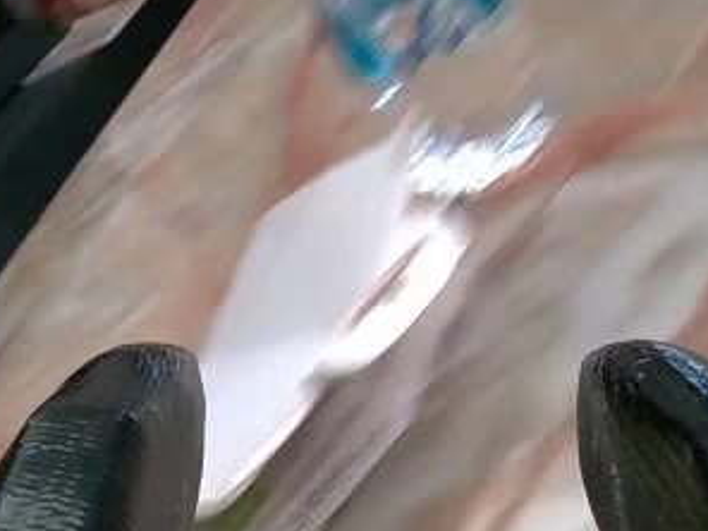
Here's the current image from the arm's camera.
Seen from the camera, the bottle at (412,10) lies at a depth of 27 cm.
Pixel (99,489) lies at roughly 6 cm from the camera.
Measured in 3D, the distance from pixel (455,489) to pixel (99,489) is 15 cm.
The distance between the lens and pixel (173,223) is 42 cm.
In camera coordinates, pixel (639,108) has a depth of 30 cm.
The distance between the lens and pixel (194,484) is 10 cm.
The camera depth at pixel (584,328) is 23 cm.
